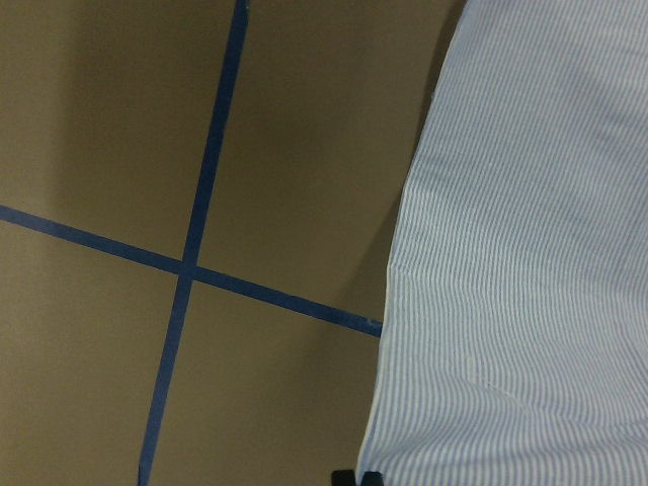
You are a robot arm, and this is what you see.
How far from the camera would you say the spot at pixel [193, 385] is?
12.6 inches.
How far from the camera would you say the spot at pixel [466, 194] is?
10.7 inches.
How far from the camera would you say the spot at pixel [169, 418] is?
12.9 inches.
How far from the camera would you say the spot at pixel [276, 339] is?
12.1 inches.
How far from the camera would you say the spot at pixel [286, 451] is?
12.6 inches.
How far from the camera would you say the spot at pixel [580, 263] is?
10.9 inches.
